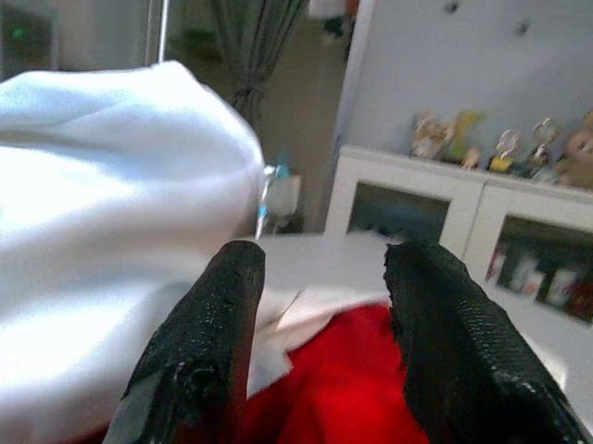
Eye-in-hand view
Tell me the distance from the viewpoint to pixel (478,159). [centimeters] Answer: 113.0 centimeters
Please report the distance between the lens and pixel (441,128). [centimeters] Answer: 121.8 centimeters
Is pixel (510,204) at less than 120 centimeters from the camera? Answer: yes
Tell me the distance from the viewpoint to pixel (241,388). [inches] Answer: 2.6 inches
